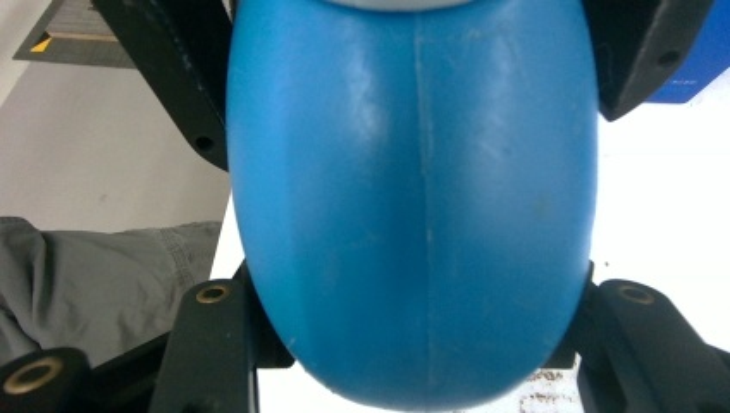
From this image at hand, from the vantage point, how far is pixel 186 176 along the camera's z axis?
3.642 feet

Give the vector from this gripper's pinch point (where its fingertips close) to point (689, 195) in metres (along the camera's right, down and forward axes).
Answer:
(0.240, -0.015, 0.171)

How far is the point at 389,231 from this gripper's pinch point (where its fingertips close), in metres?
0.059

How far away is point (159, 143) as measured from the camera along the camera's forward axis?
116.7 centimetres

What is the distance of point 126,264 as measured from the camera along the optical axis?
38.1 centimetres

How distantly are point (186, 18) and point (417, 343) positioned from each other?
2.57 inches

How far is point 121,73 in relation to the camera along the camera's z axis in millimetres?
1305

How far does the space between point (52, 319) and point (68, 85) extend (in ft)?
4.301

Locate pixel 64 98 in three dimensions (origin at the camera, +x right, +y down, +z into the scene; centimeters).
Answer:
(-102.4, -36.6, 126.8)

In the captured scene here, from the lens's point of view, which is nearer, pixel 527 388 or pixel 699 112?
pixel 527 388

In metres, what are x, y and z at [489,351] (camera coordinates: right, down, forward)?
(0.021, 0.025, 0.063)

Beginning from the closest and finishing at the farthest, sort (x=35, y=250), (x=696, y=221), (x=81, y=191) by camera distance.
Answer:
(x=696, y=221) < (x=35, y=250) < (x=81, y=191)

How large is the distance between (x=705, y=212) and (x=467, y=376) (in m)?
0.318

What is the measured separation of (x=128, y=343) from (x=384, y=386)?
0.376m

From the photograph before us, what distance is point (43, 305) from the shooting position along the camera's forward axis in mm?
351

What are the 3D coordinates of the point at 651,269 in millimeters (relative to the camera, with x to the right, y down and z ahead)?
(204, 45, 263)

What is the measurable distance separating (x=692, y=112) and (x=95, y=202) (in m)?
1.330

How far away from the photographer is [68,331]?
34.6 centimetres

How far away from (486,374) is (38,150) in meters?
1.559

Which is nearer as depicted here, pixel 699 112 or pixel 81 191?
pixel 699 112

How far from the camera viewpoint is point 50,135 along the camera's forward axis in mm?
1209

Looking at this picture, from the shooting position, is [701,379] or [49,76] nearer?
[701,379]

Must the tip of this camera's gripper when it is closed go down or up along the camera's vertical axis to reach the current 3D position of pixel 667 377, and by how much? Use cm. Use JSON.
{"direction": "down", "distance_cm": 1.7}

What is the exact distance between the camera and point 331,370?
2.63 inches

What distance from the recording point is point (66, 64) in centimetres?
133.3

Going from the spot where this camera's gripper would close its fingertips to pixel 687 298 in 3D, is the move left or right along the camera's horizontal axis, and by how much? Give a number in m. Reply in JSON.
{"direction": "right", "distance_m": 0.212}

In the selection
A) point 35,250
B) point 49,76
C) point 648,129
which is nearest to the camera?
point 648,129
